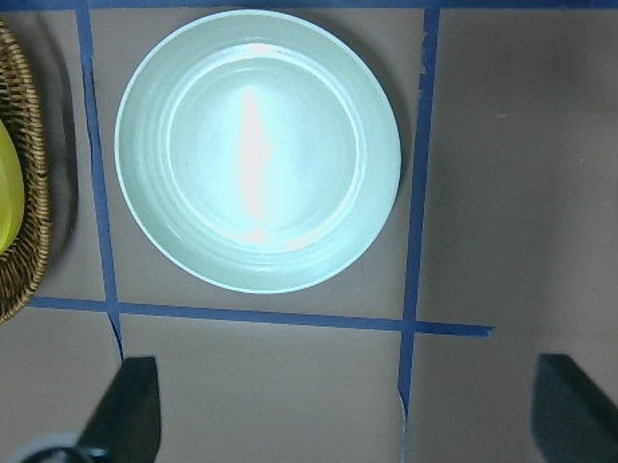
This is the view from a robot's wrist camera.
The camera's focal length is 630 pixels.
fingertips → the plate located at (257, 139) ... 29.7 cm
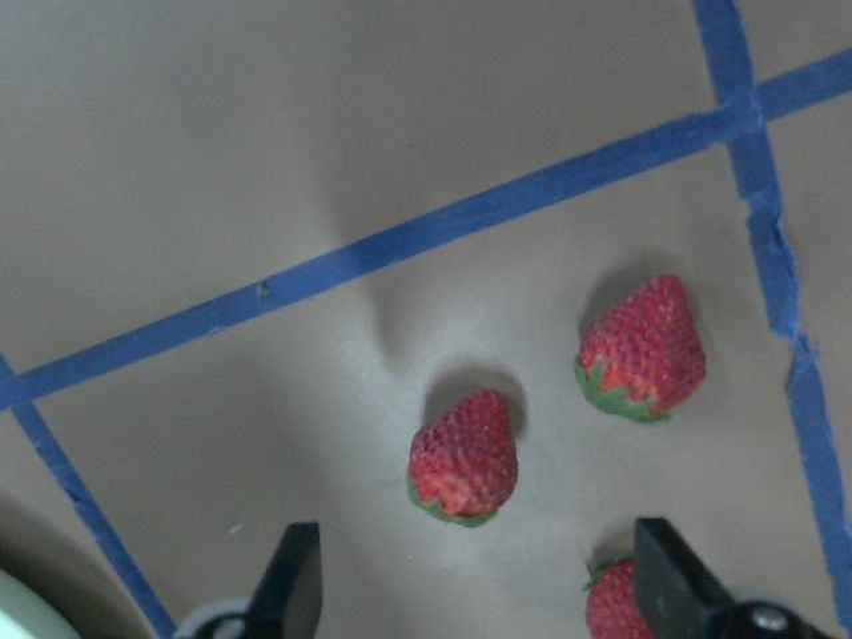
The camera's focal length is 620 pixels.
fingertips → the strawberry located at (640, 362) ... 6.3 cm
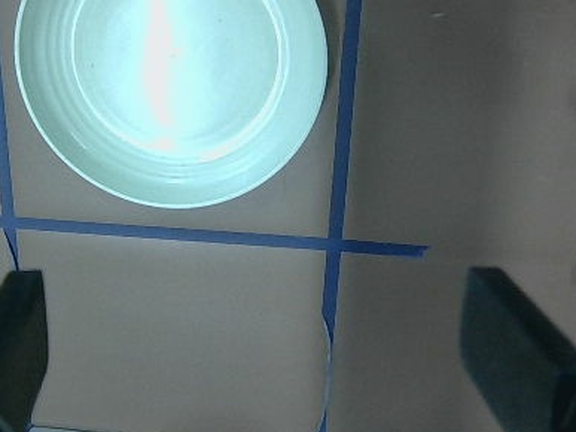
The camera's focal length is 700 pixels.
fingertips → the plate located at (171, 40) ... 30.1 cm
